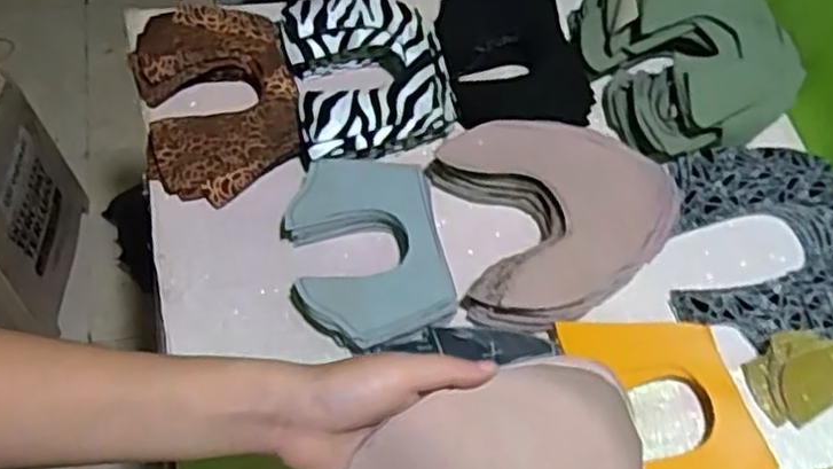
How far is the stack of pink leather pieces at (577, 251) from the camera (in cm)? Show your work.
Opposite edges: (432, 183), (676, 184)
Real size ~ 20.2 cm
Apparent size = sqrt((676 - 432)**2 + (184 - 183)**2) = 244 px
Focal length ~ 770 px
Depth = focal length * real size / apparent size = 770 * 20.2 / 244 = 63.7 cm
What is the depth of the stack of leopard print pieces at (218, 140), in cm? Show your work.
Opposite edges: (213, 4), (213, 207)
Real size ~ 17.8 cm
Apparent size = 207 - 4 = 203 px
Depth = focal length * real size / apparent size = 770 * 17.8 / 203 = 67.5 cm
